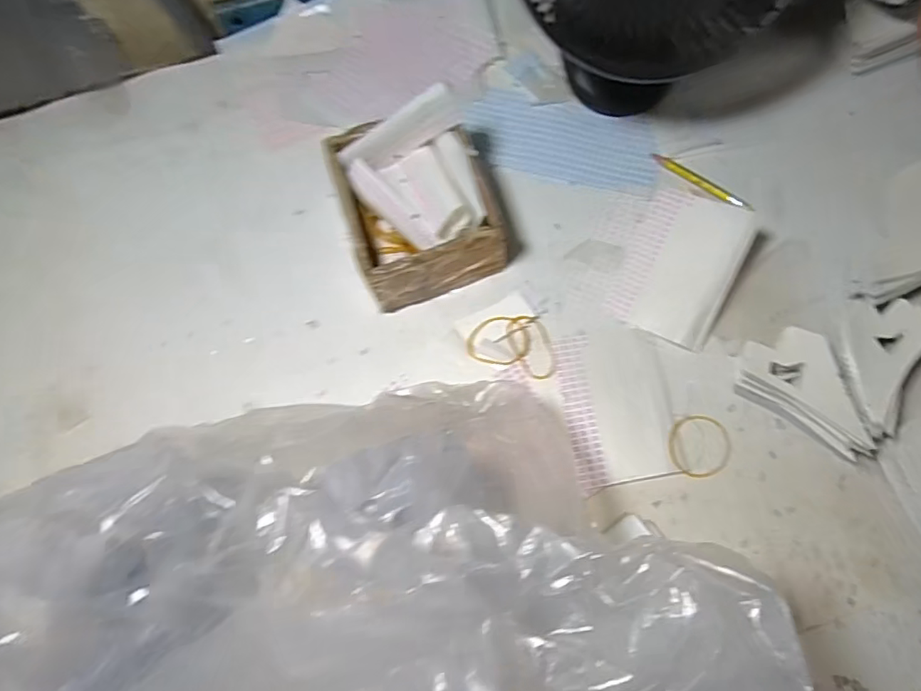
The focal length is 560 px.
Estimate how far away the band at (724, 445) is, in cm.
38.3
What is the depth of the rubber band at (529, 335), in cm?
40.8
